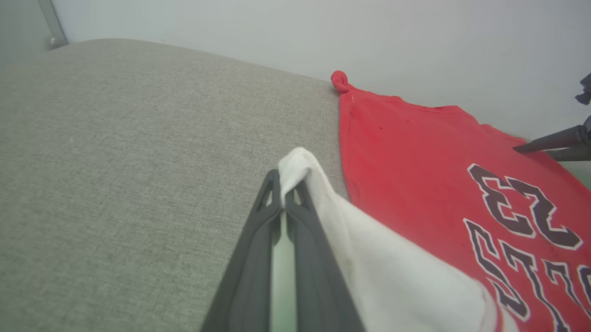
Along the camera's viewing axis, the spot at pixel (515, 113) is twenty-one inches out.
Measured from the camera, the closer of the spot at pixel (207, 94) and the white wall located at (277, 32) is the spot at pixel (207, 94).
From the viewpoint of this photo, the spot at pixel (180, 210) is six inches away.
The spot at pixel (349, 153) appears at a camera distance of eight inches.
